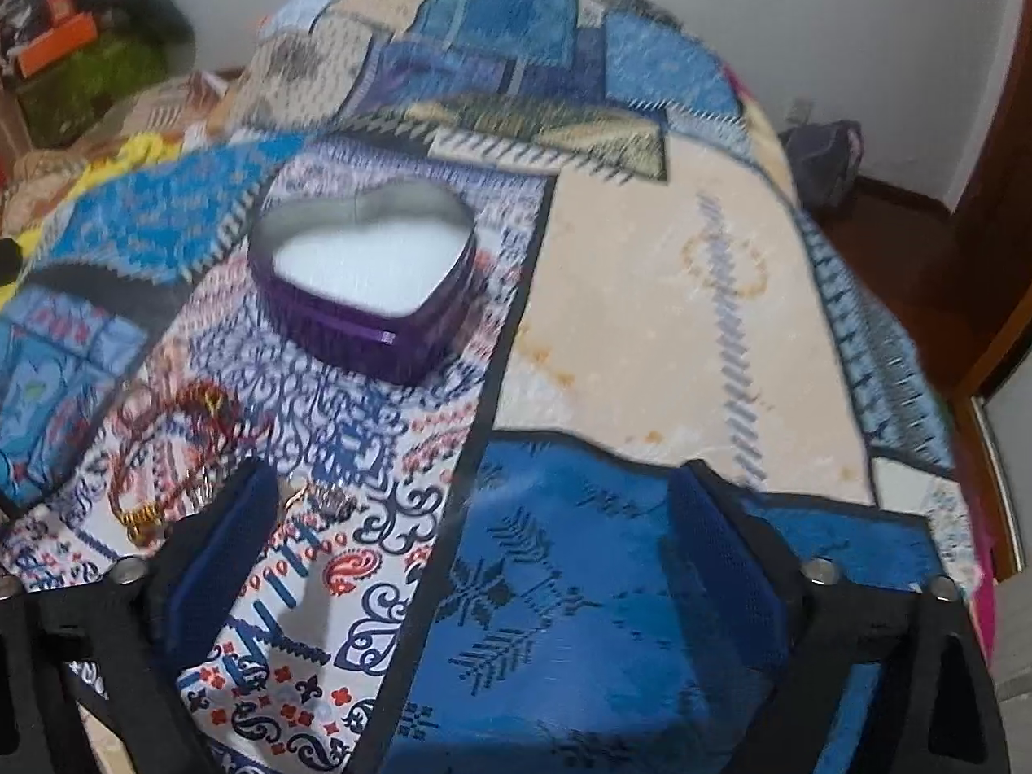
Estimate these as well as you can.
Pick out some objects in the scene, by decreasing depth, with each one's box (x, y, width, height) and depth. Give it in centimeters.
1. dark bag: [780, 120, 84, 92]; 113.2 cm
2. purple heart-shaped tin: [248, 179, 228, 206]; 17.7 cm
3. red beaded bracelet: [107, 379, 166, 168]; 17.4 cm

